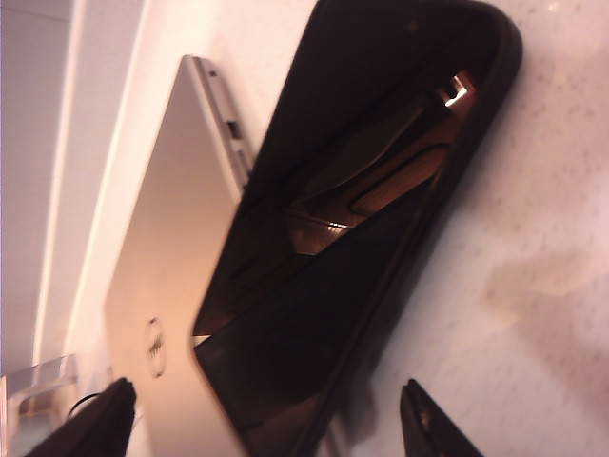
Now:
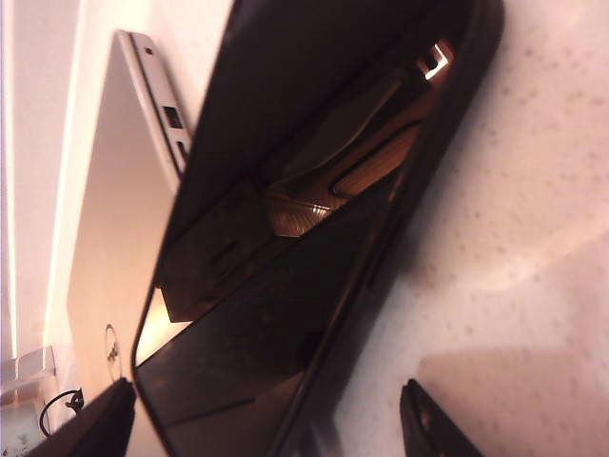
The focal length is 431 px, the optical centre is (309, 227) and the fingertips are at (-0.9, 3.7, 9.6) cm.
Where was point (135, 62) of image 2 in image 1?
[202, 83]
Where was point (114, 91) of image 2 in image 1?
[179, 108]
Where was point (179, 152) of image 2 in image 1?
[239, 160]
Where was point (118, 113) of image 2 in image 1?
[182, 128]
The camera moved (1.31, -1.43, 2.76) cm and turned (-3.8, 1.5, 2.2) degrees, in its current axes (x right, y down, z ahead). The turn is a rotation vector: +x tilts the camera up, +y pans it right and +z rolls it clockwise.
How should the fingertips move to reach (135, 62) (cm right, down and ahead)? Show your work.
Same point in image 1: (202, 83)
Lens distortion: small
Without the rotation = (202, 83) rotated by (3.8, -1.5, -2.2) degrees = (181, 54)
Shift in x = 181 - 135 = 46 px
Pixels from centre = 181 - 309 = -128 px
Depth = (focal length * move right - pixels from centre * move ahead) / shift = (431 * 1.31 - (-128) * 2.76) / 46 = (564.61 - (-353.28)) / 46 = 917.89 / 46 = 20.0 cm
Right of the camera = (x - centre x) * depth / focal length = (135 - 309) * 20.0 / 431 = -8.1 cm
Down from the camera = (y - centre y) * depth / focal length = (62 - 227) * 20.0 / 431 = -7.7 cm
From the fingertips = (right, down, depth) - fingertips = (-8.1, -7.7, 20.0) - (-0.9, 3.7, 9.6) = (-7.2, -11.4, 10.4) cm
Between the fingers? no
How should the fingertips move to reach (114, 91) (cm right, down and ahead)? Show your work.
Same point in image 1: (179, 108)
Lens distortion: small
Without the rotation = (179, 108) rotated by (3.8, -1.5, -2.2) degrees = (159, 81)
Shift in x = 159 - 114 = 45 px
Pixels from centre = 159 - 309 = -150 px
Depth = (focal length * move right - pixels from centre * move ahead) / shift = (431 * 1.31 - (-150) * 2.76) / 45 = (564.61 - (-414)) / 45 = 978.61 / 45 = 21.7 cm
Right of the camera = (x - centre x) * depth / focal length = (114 - 309) * 21.7 / 431 = -9.8 cm
Down from the camera = (y - centre y) * depth / focal length = (91 - 227) * 21.7 / 431 = -6.8 cm
From the fingertips = (right, down, depth) - fingertips = (-9.8, -6.8, 21.7) - (-0.9, 3.7, 9.6) = (-8.9, -10.5, 12.1) cm
Between the fingers? no
